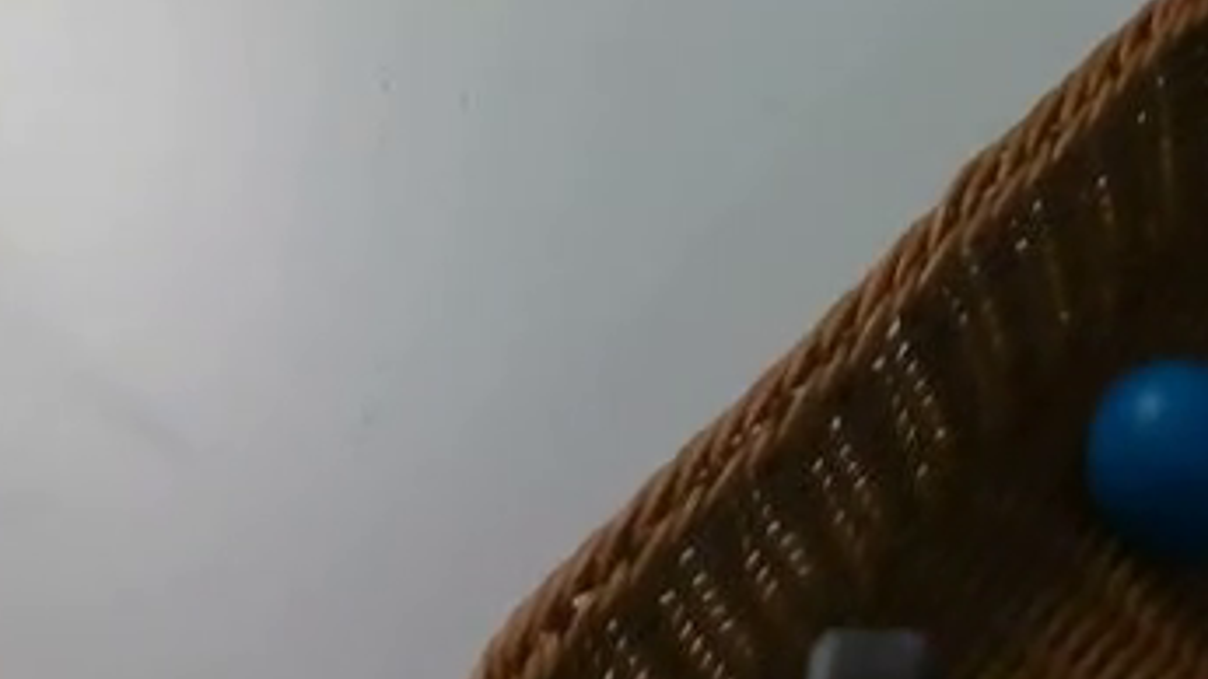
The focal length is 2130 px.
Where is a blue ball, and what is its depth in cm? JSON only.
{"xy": [1181, 432], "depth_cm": 47.8}
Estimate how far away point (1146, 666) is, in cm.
49.1
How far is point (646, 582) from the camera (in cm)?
45.1
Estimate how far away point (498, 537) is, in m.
0.525
